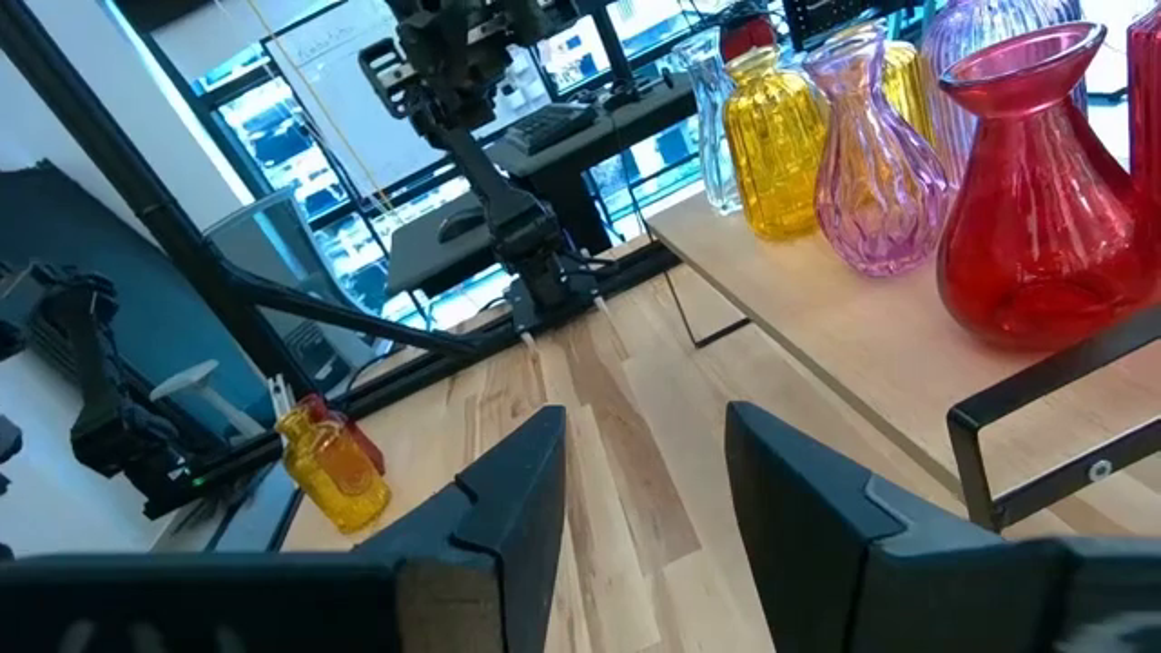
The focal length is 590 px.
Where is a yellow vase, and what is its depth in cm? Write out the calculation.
Pixel: (775, 127)
Edges: (757, 49), (800, 235)
Span in pixels = √((800 - 757)² + (235 - 49)²) = 191 px
Physical span ≈ 11.6 cm
Distance from the camera = focal length × physical span / span in pixels = 590 × 11.6 / 191 = 35.8 cm
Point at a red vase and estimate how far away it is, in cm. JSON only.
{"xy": [1045, 245], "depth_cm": 19.0}
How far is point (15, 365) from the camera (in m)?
2.63
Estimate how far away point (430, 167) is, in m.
3.44
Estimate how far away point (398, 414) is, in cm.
77.6
